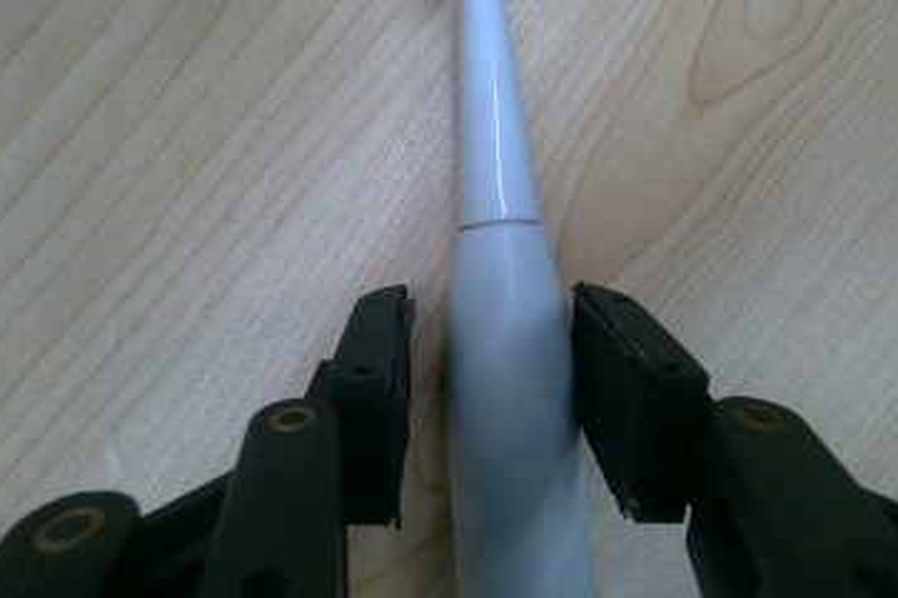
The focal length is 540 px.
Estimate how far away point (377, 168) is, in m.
0.111
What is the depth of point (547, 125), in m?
0.112
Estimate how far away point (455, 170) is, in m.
0.111
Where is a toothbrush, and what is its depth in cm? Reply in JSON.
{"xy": [510, 374], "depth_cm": 8.4}
